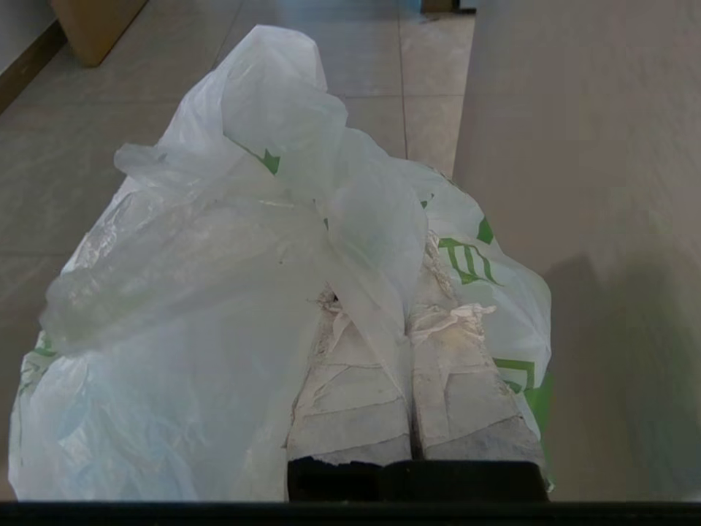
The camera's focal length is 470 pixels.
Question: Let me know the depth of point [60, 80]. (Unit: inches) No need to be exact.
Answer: 60 inches, roughly.

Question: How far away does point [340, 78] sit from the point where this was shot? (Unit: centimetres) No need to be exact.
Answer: Depth: 145 centimetres.

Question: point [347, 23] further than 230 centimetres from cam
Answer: No

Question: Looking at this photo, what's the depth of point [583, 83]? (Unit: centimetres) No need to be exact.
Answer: Estimated at 29 centimetres.

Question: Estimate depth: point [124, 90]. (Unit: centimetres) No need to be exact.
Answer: I'd say 146 centimetres.

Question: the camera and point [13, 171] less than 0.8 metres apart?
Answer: No

